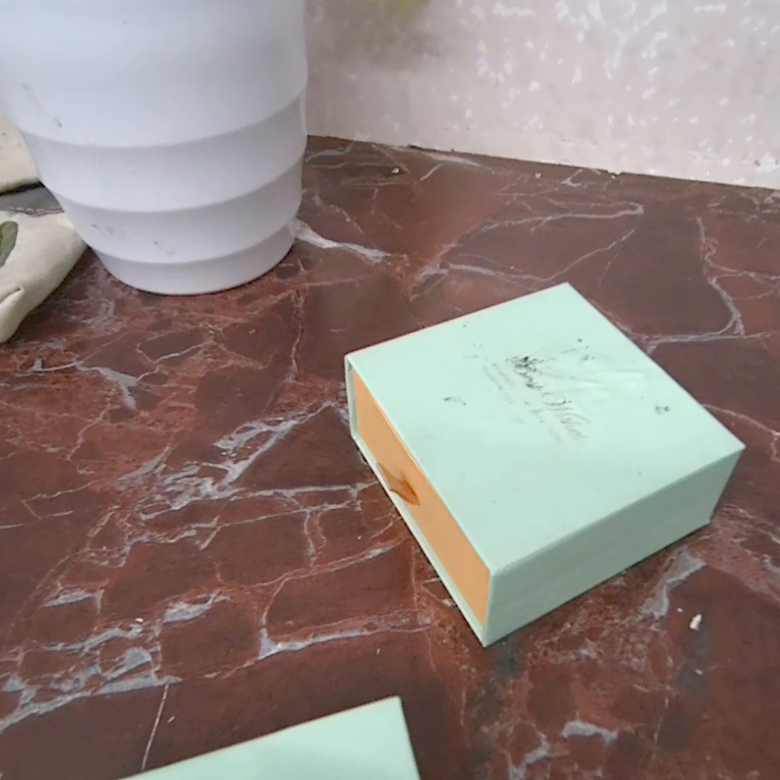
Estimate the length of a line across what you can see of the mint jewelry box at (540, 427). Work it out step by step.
True span ≈ 9.6 cm
Edges: (476, 312), (620, 571)
Span in pixels = √((620 - 476)² + (571 - 312)²) = 296 px
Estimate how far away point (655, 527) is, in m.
0.203
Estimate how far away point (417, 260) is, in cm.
32.1
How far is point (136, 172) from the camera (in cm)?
24.4
